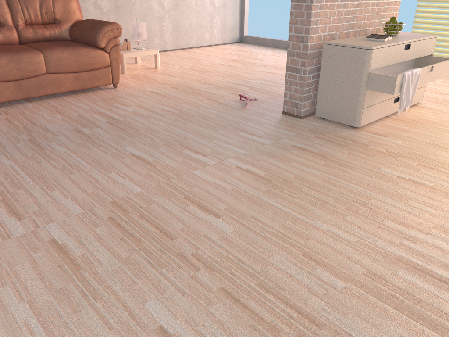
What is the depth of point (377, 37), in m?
3.090
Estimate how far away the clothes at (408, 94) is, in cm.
290.3
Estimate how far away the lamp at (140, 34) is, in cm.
499.3
